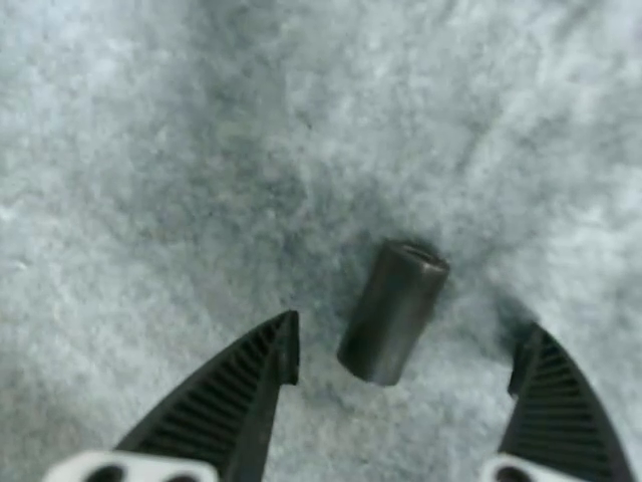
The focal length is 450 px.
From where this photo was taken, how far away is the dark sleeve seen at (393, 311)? 10.9 centimetres
